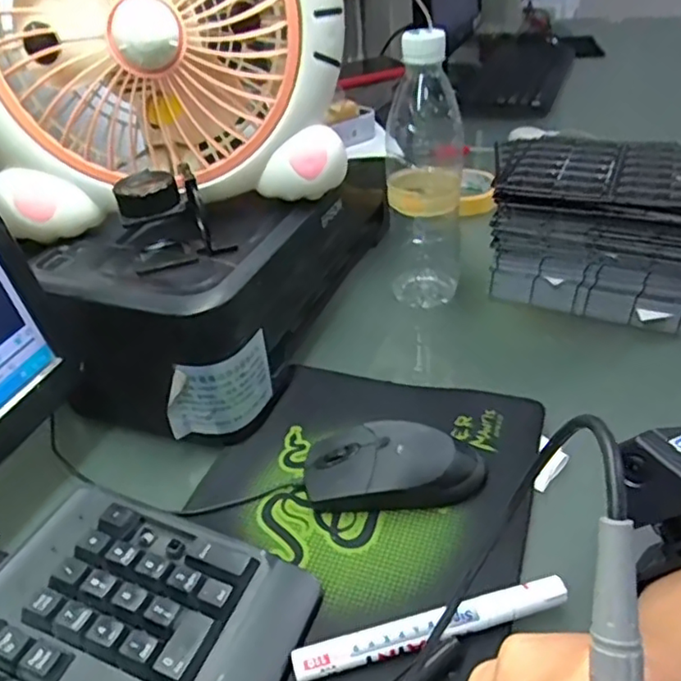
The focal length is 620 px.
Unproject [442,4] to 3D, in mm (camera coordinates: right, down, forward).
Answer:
(194, -638, 1184)

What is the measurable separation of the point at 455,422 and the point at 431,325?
0.166 metres

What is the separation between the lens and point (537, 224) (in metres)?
0.527

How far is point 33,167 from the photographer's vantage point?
0.412 m

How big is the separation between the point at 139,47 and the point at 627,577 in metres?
0.369

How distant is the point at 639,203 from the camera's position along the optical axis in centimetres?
47.7

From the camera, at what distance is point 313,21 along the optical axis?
408 mm

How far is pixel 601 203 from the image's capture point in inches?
19.19

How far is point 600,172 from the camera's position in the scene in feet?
1.731

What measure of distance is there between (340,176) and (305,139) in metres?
0.042

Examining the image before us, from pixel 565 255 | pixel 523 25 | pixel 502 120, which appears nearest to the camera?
pixel 565 255

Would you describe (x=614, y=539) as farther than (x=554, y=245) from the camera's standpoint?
No

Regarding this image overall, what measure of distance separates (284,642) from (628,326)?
39.0cm

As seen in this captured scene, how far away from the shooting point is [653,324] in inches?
20.70

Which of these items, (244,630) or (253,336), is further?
(253,336)

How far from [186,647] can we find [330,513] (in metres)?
0.121

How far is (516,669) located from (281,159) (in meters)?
0.371

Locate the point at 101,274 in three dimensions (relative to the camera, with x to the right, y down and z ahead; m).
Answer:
(-0.156, -0.043, 0.407)

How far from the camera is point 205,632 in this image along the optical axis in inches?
12.05

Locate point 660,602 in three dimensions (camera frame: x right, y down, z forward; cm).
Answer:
(11.0, 9.0, 21.5)

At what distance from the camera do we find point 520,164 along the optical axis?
0.548 m

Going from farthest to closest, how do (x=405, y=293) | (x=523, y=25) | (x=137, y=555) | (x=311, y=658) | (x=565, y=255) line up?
1. (x=523, y=25)
2. (x=405, y=293)
3. (x=565, y=255)
4. (x=137, y=555)
5. (x=311, y=658)
